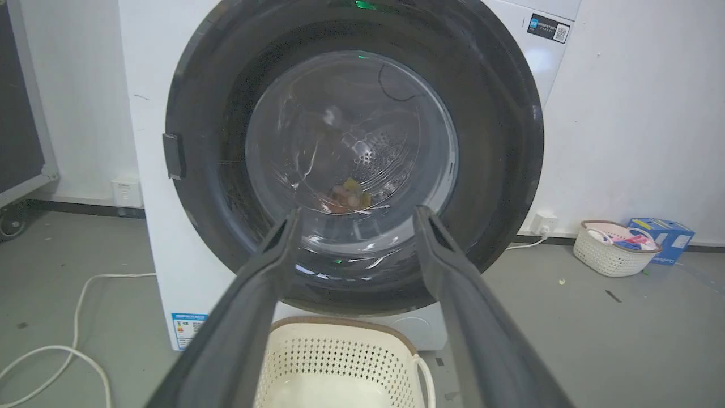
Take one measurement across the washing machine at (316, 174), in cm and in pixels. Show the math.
Actual size ≈ 58.4 cm
Opposite edges: (140, 174), (538, 174)
Size in the image = 538 - 140 = 398 px
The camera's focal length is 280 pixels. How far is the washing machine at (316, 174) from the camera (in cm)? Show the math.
Distance = focal length * actual size / size in the image = 280 * 58.4 / 398 = 41.1 cm
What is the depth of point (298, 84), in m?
0.401
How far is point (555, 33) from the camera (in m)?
0.388
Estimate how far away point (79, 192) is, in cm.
96.9
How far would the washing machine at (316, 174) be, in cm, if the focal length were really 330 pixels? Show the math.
Distance = focal length * actual size / size in the image = 330 * 58.4 / 398 = 48.4 cm
